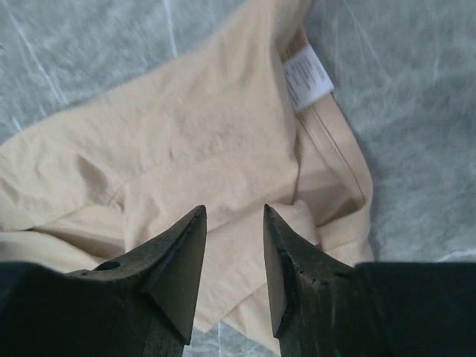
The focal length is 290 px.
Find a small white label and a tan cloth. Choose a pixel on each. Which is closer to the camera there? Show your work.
Small white label: at (308, 81), depth ≈ 19.2 cm
Tan cloth: at (204, 130), depth ≈ 24.0 cm
Compare the depths: 19.2 < 24.0
Closer: small white label
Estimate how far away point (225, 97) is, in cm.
22.0
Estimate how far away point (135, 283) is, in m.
0.06
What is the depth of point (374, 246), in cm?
20.8
